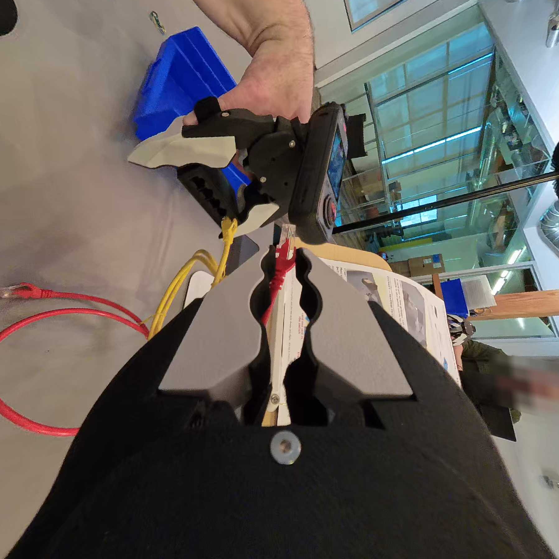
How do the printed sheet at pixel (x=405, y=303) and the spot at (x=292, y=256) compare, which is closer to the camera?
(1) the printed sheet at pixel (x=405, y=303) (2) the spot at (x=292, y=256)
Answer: 2
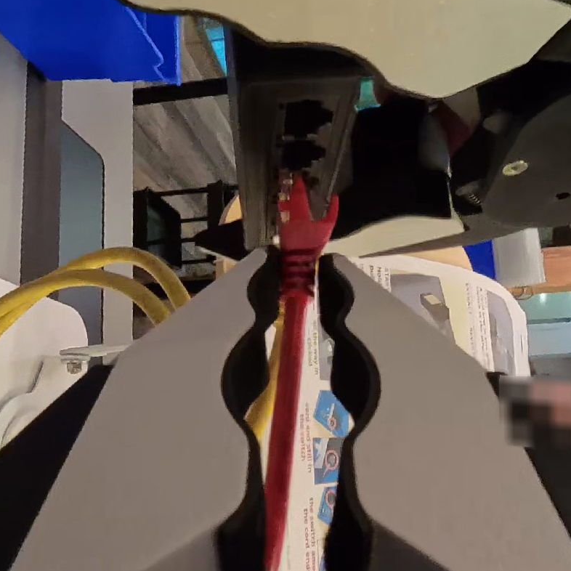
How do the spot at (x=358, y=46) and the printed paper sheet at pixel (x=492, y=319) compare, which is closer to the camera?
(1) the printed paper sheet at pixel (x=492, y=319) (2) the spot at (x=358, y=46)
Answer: 2
